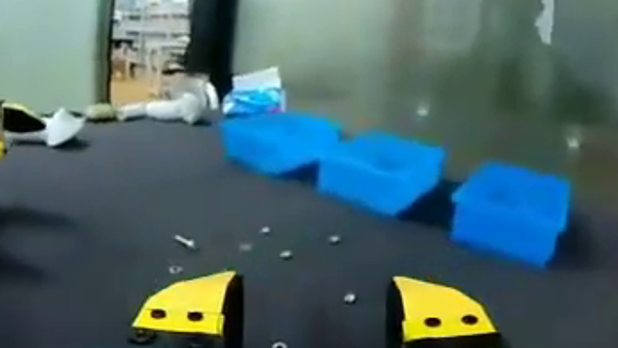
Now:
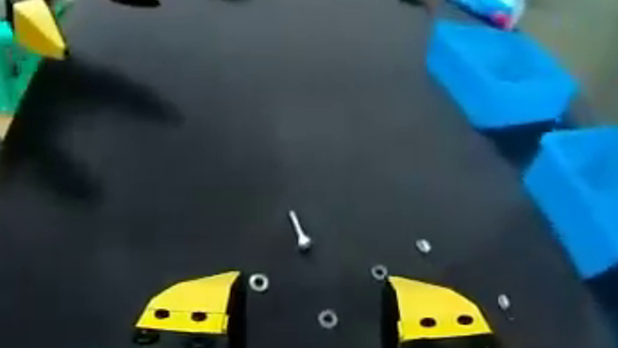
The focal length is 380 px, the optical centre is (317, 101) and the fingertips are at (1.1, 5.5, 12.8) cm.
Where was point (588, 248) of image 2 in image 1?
[386, 196]
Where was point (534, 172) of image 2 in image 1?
[326, 176]
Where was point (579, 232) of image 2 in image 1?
[374, 190]
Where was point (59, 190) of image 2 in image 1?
[17, 276]
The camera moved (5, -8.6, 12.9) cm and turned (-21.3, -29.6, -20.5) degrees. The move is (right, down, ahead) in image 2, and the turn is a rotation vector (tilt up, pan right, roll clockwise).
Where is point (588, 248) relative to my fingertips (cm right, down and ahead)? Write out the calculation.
In image 1: (386, 196)
Lens distortion: too large to triangulate
Depth by eye: about 21.6 cm
Right of the camera: about 20.4 cm
Down from the camera: about 11.2 cm
Offset = (right, down, depth) - fingertips = (20.4, 11.2, 21.6) - (1.1, 5.5, 12.8) = (19.3, 5.7, 8.8) cm
Between the fingers? no
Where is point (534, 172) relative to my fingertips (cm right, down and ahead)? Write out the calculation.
In image 1: (326, 176)
Lens distortion: large, but it has little effect on this depth
Corrected for the turn = (326, 176) rotated by (21.3, 29.6, 20.5) degrees = (536, 71)
Parallax in y = 71 - 172 = -101 px
Pixels from centre = 71 - 101 = -30 px
Depth = (focal length * move down - pixels from centre * move ahead) / parallax = (380 * (-8.6) - (-30) * 12.9) / (-101) = (-3268 - (-387)) / (-101) = -2881 / (-101) = 28.5 cm
Right of the camera: about 18.8 cm
Down from the camera: about 6.2 cm
Offset = (right, down, depth) - fingertips = (18.8, 6.2, 28.5) - (1.1, 5.5, 12.8) = (17.7, 0.7, 15.7) cm
Between the fingers? no
